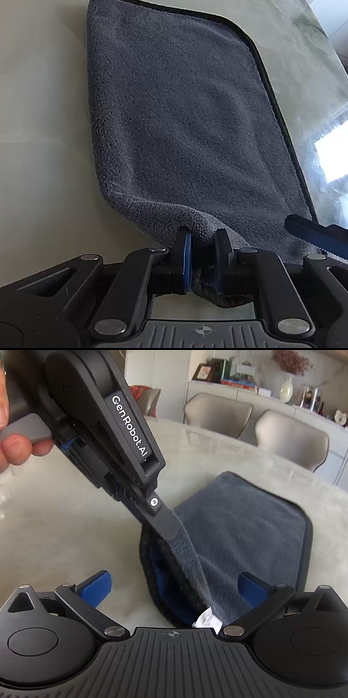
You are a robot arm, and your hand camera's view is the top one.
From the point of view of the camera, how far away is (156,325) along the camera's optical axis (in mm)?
63

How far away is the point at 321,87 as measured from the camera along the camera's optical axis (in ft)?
1.238

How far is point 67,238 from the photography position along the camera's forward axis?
19.0 centimetres

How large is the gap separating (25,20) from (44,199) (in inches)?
6.69

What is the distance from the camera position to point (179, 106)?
25.3cm

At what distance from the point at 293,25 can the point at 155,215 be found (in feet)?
1.320

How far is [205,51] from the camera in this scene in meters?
0.294

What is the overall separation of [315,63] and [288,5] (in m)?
0.133

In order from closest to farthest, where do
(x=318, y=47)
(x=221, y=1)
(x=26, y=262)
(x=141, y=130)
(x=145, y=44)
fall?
(x=26, y=262)
(x=141, y=130)
(x=145, y=44)
(x=221, y=1)
(x=318, y=47)

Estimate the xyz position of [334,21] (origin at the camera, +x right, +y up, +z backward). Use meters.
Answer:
(0.980, 0.948, -1.590)

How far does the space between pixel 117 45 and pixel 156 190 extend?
0.429ft

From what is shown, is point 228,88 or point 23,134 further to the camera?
point 228,88

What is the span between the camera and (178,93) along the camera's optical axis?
25.8cm

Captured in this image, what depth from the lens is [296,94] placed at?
13.58 inches

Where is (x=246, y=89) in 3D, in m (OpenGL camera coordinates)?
(0.071, 0.084, -0.295)

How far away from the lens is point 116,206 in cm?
18.3

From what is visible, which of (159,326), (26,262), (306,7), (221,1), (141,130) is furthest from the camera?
(306,7)

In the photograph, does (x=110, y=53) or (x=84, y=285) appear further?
(x=110, y=53)

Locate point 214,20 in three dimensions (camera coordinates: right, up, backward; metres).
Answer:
(0.043, 0.171, -0.318)

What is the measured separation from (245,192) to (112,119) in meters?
0.118

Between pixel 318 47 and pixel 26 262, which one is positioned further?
pixel 318 47

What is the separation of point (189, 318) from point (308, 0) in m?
1.511

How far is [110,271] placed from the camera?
9.2cm
